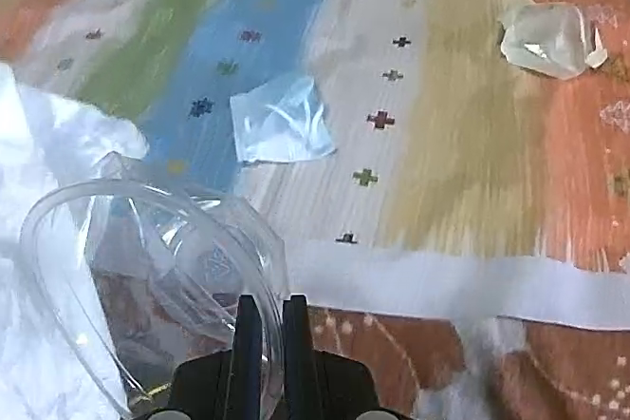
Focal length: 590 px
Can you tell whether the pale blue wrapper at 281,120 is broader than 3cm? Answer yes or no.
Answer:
Yes
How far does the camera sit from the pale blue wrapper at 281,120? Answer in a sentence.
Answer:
The distance from the camera to the pale blue wrapper at 281,120 is 40.0cm.
